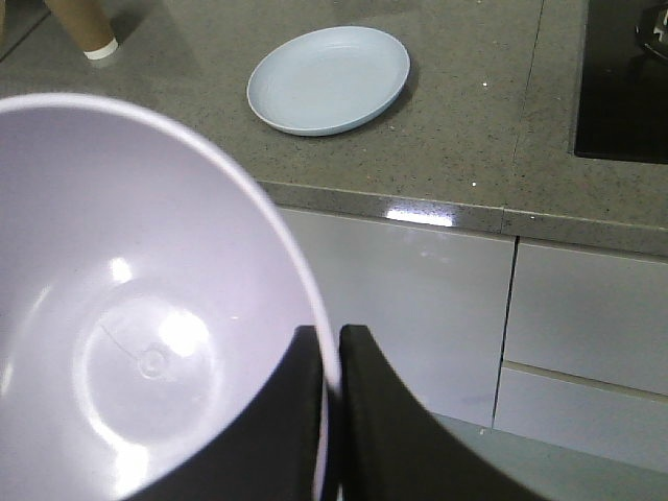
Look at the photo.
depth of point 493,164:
58.4 centimeters
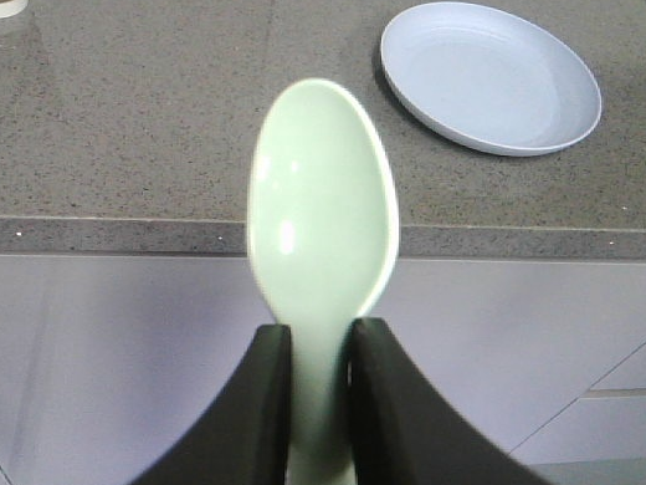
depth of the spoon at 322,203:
12.7 centimeters
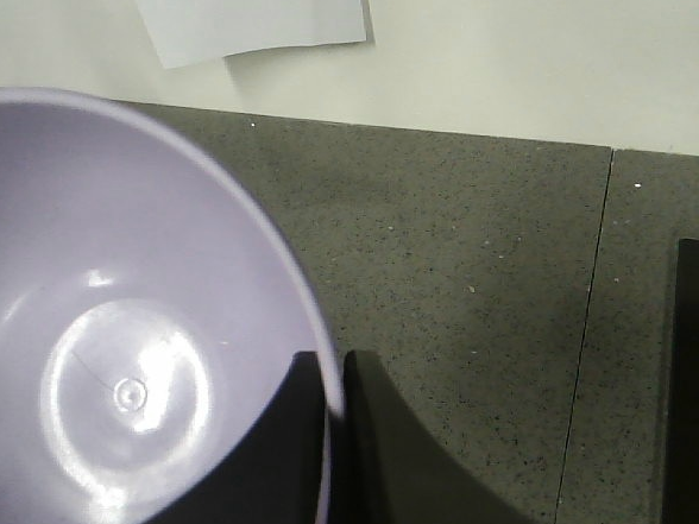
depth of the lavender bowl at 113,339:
16.6 centimeters
